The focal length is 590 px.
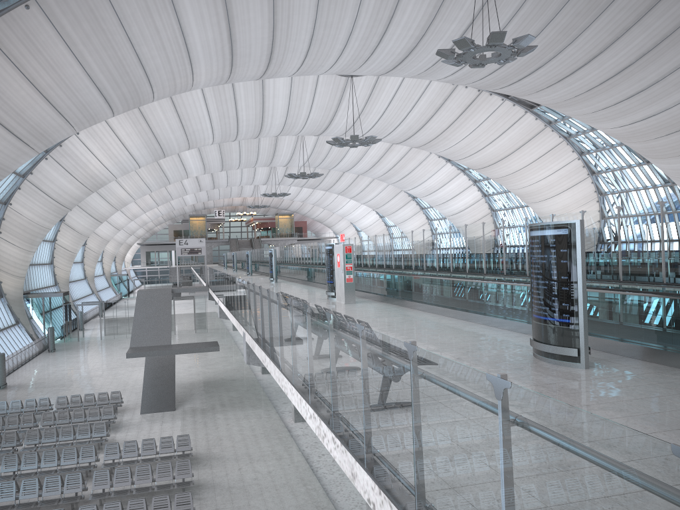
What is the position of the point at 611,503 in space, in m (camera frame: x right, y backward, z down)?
(0.82, -1.78, 0.75)

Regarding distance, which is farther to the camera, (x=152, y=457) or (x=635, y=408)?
(x=152, y=457)

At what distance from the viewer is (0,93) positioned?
77.5 ft

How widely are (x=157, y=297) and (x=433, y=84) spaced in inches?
1056

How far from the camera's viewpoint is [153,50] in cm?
2569

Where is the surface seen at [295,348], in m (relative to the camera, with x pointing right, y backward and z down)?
(-0.52, -6.87, 1.10)

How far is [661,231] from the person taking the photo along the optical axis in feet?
31.0

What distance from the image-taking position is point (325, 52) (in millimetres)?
30084

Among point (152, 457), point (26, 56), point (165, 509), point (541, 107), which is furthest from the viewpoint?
point (541, 107)

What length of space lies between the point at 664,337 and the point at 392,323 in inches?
238

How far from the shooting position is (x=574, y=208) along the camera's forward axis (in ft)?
176

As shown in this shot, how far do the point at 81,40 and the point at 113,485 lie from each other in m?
17.2

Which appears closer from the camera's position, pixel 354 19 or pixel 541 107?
pixel 354 19

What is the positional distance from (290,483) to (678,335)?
12322mm

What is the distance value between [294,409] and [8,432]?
32.8 feet

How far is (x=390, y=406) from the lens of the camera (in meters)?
3.68

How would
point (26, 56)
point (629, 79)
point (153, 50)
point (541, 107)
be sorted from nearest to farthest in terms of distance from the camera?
1. point (26, 56)
2. point (153, 50)
3. point (629, 79)
4. point (541, 107)

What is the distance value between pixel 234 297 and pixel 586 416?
13.7 metres

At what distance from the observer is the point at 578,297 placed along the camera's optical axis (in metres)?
7.43

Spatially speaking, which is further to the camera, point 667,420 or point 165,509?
point 165,509

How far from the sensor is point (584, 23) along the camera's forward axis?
96.3 ft

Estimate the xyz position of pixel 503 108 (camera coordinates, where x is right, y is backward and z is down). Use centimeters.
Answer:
(1298, -4689, -1166)

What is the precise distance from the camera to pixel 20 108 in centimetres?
2472
